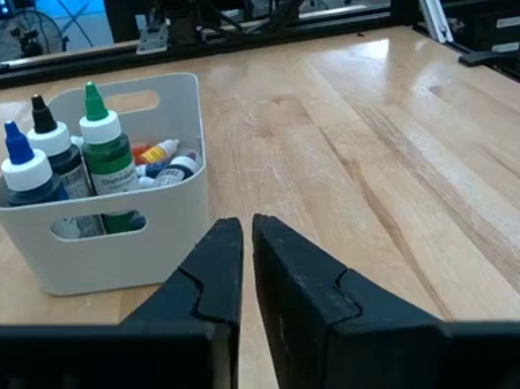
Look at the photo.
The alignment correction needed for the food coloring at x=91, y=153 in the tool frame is 8.7 centimetres left and 4.9 centimetres down.
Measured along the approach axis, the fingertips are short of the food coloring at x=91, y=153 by 18.5 centimetres.
